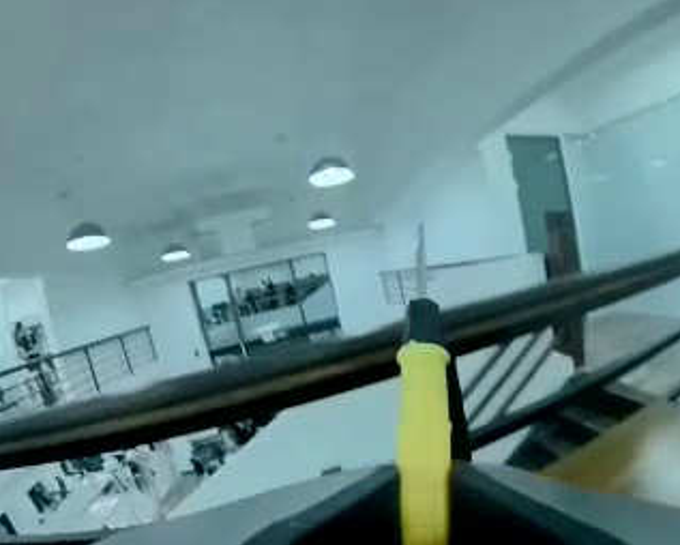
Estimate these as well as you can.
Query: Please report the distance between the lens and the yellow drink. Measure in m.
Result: can't see any yellow drink
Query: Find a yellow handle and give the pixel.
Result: (x=423, y=438)
